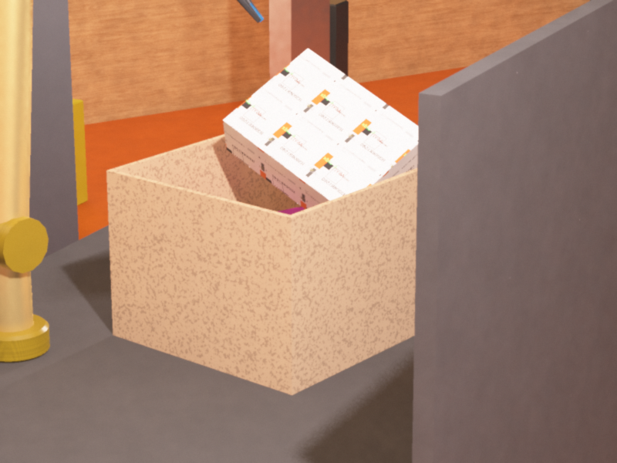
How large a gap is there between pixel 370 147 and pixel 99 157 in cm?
324.0

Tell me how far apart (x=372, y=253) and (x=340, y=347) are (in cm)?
12.1

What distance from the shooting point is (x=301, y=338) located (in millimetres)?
2102

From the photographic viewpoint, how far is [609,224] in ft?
6.339

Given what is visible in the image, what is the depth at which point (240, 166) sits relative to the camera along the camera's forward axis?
240.8cm

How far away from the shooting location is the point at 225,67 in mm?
5977

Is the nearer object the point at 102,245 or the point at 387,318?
the point at 387,318

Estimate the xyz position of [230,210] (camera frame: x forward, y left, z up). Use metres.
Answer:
(2.100, 0.092, 0.025)

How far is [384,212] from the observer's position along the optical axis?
7.157ft

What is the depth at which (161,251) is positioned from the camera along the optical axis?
86.39 inches

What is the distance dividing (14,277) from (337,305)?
0.398 meters

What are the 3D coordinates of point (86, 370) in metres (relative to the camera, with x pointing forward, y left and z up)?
(2.184, 0.271, -0.169)

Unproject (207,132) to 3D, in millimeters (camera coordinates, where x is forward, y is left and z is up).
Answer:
(5665, 319, 314)

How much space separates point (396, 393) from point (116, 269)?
40.2cm

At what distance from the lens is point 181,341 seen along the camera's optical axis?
2.211 m

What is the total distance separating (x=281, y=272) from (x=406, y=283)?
238 millimetres

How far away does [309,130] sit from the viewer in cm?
226.0

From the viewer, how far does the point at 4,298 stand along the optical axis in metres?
2.194

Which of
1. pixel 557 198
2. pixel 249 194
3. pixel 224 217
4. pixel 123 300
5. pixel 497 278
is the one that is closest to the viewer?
pixel 497 278

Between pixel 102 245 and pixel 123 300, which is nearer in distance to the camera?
pixel 123 300

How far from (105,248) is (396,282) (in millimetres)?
561

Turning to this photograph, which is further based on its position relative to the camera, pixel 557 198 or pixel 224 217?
pixel 224 217

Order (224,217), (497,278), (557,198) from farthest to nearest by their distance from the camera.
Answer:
(224,217), (557,198), (497,278)
